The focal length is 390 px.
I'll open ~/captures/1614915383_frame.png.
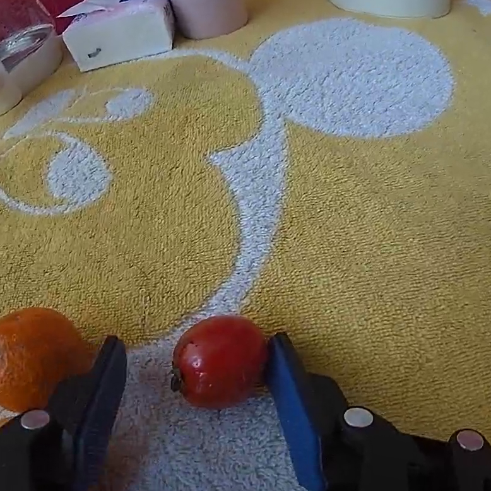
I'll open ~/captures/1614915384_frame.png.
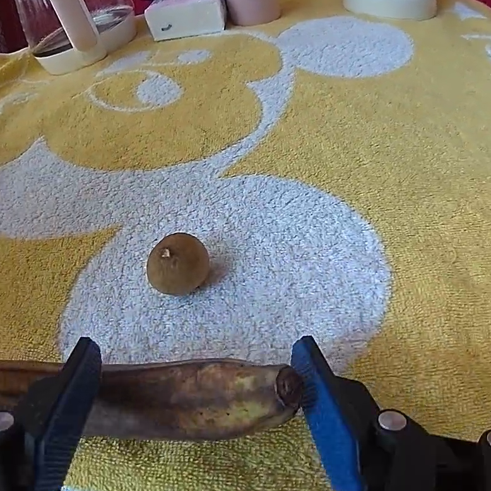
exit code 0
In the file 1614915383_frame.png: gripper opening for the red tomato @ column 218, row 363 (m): 0.03
